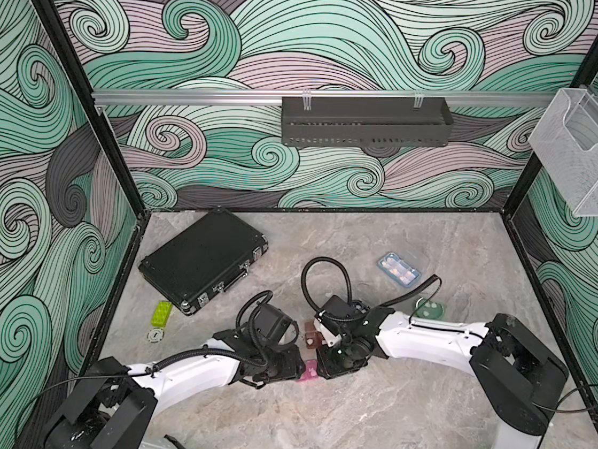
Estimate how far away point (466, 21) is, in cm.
85.7
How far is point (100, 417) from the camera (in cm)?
48.1
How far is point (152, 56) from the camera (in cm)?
91.0
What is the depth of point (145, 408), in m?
0.432
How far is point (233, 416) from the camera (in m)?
0.840
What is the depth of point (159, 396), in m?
0.467
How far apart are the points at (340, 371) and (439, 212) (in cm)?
66.5
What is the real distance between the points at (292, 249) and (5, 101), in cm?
72.6
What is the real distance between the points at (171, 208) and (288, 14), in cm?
70.7
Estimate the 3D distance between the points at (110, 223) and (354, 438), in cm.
86.2
